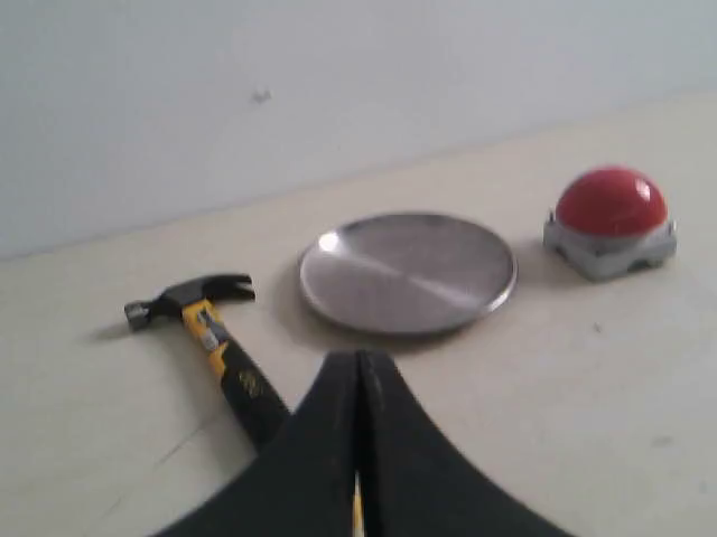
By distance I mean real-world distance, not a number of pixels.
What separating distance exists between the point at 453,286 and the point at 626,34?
0.56 metres

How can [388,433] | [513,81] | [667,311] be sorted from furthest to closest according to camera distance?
[513,81] → [667,311] → [388,433]

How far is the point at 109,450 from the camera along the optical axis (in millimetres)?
372

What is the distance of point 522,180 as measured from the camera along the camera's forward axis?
690 mm

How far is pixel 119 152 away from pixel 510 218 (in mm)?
441

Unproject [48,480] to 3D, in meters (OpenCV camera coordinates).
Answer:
(-0.196, 0.151, 0.355)

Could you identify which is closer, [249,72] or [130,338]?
[130,338]

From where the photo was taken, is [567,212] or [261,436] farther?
[567,212]

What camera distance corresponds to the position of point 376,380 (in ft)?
0.33

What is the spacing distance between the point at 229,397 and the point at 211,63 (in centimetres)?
39.1

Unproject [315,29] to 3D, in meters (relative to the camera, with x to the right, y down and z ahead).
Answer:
(-0.047, -0.247, 0.639)

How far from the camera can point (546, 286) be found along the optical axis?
1.600 feet

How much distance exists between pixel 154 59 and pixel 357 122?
9.93 inches

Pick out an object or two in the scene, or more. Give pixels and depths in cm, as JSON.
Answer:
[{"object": "button", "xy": [613, 216], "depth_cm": 47.3}, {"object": "hammer", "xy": [214, 341], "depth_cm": 43.1}]

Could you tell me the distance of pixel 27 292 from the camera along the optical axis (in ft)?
1.85

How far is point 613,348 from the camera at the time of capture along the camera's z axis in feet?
1.35

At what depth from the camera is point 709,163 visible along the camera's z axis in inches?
26.76

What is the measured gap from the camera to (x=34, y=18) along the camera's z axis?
1.760 feet
